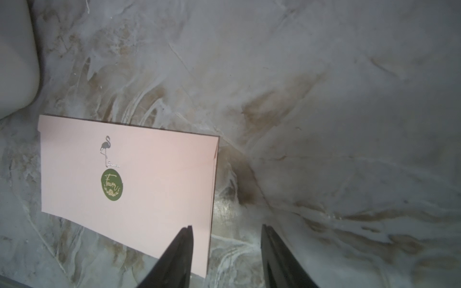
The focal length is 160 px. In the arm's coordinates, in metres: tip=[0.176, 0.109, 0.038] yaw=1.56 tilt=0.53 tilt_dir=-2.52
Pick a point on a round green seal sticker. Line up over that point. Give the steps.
Round green seal sticker: at (111, 180)
Going straight down, the gripper lands at: (240, 214)
Gap right in the image ≈ -0.131 m
Gap up in the image ≈ 0.012 m
Image right, in the arm's axes = (cos(yaw), sin(yaw)) = (cos(1.56), sin(1.56)) = (0.011, 1.000)
Image up, in the arm's axes = (-sin(yaw), cos(yaw)) = (-1.000, 0.011)
Move = gap right · image right + gap up · image up = -0.131 · (0.011, 1.000) + 0.012 · (-1.000, 0.011) = (-0.013, -0.131) m
New position = tip + move = (0.176, 0.109) + (-0.013, -0.131) = (0.163, -0.022) m
Length of the move = √((-0.013)² + (-0.131)²) = 0.132 m
Lined up before moving (within 0.02 m)? 0.132 ≥ 0.02, so no
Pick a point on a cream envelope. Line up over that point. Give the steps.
Cream envelope: at (135, 202)
Going straight down, the gripper lands at: (240, 214)
Gap right in the image ≈ -0.101 m
Gap up in the image ≈ -0.005 m (measured in the arm's xy plane; from this camera angle, the point appears above the landing spot)
Image right, in the arm's axes = (cos(yaw), sin(yaw)) = (cos(1.56), sin(1.56)) = (0.011, 1.000)
Image up, in the arm's axes = (-sin(yaw), cos(yaw)) = (-1.000, 0.011)
Move = gap right · image right + gap up · image up = -0.101 · (0.011, 1.000) + (-0.005) · (-1.000, 0.011) = (0.004, -0.101) m
New position = tip + move = (0.176, 0.109) + (0.004, -0.101) = (0.180, 0.008) m
Length of the move = √(0.004² + (-0.101)²) = 0.101 m
Lined up before moving (within 0.02 m)? 0.101 ≥ 0.02, so no
